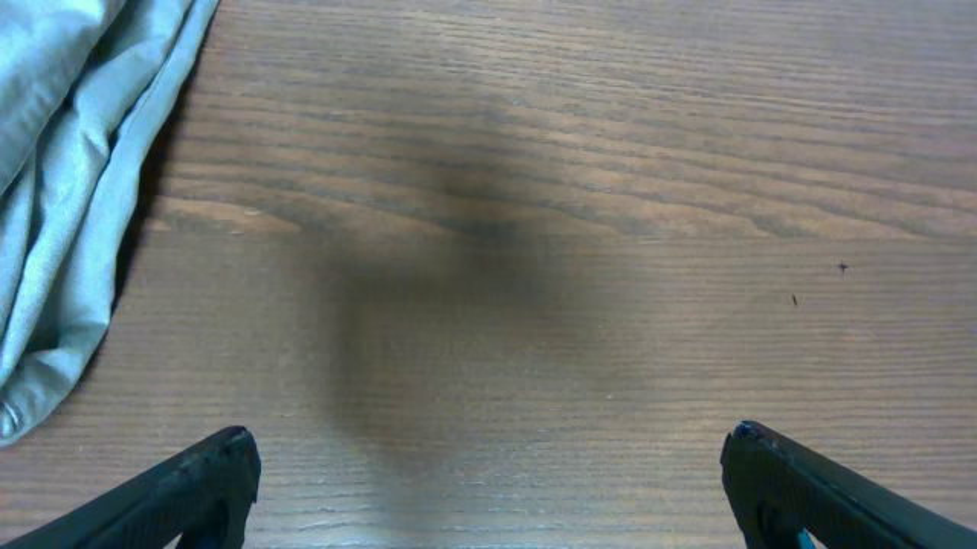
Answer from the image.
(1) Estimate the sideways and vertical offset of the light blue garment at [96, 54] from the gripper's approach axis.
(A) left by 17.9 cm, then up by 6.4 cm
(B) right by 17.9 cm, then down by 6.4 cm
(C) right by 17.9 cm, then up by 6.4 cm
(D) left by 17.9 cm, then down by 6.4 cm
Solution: A
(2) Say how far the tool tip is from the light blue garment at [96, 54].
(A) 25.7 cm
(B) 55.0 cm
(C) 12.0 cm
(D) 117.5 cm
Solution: A
